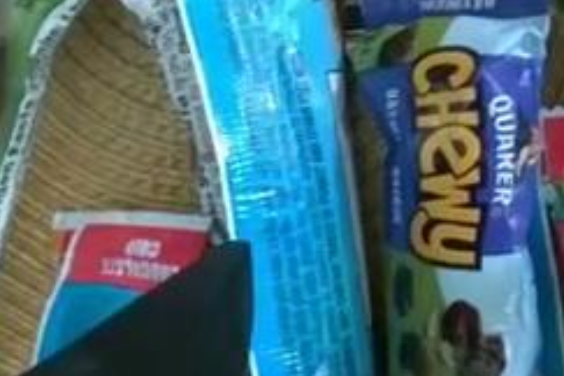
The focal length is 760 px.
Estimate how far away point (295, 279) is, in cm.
12.8
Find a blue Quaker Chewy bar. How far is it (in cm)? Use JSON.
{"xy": [451, 24], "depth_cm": 12.7}
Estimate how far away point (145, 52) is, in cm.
15.3
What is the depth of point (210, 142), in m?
0.127
